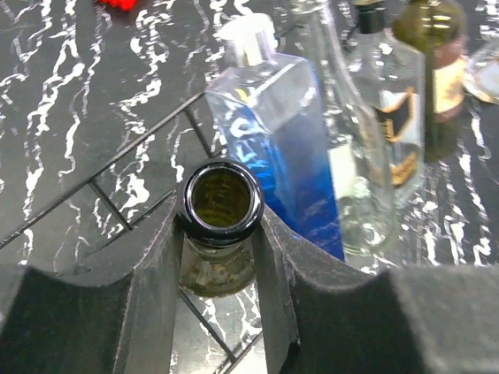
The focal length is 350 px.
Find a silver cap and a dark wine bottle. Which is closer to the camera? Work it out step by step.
Silver cap: pixel (248, 35), depth ≈ 20.8 cm
Dark wine bottle: pixel (220, 196), depth ≈ 14.1 cm
Comparison: 14.1 < 20.8
Closer: dark wine bottle
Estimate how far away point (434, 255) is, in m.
0.46
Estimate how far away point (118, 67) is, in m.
0.49
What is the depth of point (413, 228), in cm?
47.1
